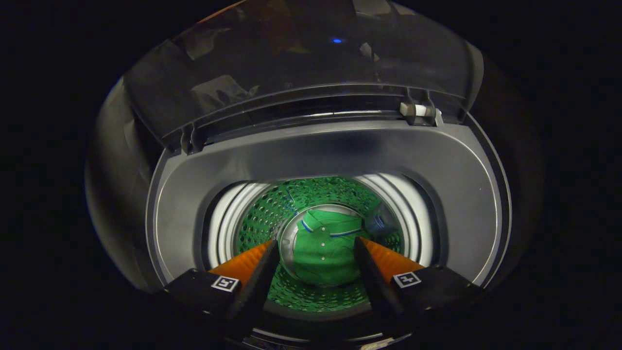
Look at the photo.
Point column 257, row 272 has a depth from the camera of 3.5 inches.
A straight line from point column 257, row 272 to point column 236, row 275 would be 0.7 inches long.
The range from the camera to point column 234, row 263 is 3.8 inches.
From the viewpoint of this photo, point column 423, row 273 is 2.4 inches away.
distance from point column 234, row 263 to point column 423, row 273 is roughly 5.5 inches
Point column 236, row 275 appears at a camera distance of 3.1 inches.
